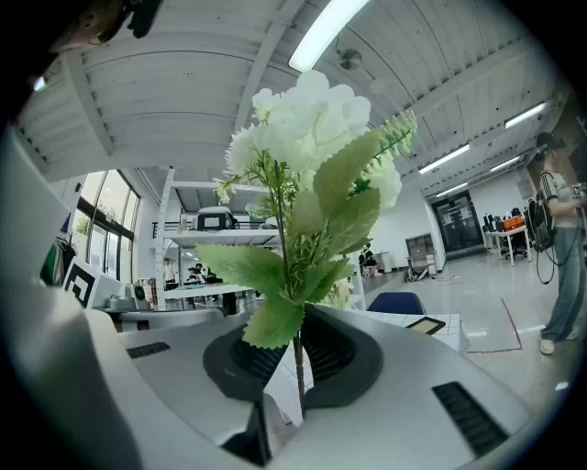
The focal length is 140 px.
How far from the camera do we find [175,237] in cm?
82.0

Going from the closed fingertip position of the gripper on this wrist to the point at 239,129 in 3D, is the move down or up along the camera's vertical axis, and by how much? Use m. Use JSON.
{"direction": "up", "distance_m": 1.320}

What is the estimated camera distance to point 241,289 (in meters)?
0.99

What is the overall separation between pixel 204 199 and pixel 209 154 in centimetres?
101.4

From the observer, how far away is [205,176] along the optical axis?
82.35 inches

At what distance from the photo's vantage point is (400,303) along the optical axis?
0.68m

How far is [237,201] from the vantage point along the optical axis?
140.0 centimetres

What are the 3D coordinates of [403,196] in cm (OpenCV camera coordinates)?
(361.8, -133.3, 390.2)

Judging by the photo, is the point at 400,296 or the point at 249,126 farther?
the point at 249,126

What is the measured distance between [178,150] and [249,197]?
1448 mm

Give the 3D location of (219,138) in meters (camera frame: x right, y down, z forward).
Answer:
(-1.041, -1.343, 1.520)

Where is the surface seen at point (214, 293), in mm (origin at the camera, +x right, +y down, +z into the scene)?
(-597, 416, 886)

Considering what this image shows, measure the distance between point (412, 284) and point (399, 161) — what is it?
323.0 cm

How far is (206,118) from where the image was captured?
47.23 inches

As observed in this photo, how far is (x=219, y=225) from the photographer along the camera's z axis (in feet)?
3.42

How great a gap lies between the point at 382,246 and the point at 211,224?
5.16 meters

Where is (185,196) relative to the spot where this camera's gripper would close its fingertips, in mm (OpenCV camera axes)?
(-1048, -431, 990)

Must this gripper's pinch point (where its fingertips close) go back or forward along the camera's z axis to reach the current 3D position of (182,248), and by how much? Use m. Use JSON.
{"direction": "forward", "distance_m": 1.142}

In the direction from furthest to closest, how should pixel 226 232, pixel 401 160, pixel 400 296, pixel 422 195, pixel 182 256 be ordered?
1. pixel 422 195
2. pixel 401 160
3. pixel 182 256
4. pixel 226 232
5. pixel 400 296

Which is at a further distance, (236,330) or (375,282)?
(375,282)

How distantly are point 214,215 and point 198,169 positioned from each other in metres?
1.56

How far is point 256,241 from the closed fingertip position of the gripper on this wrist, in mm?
1513

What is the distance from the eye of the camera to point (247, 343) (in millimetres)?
60

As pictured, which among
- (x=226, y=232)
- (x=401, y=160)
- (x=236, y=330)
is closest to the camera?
(x=236, y=330)

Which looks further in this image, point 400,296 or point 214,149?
point 214,149

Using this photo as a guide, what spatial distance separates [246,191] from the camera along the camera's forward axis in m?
1.26

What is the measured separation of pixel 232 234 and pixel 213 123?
1510 millimetres
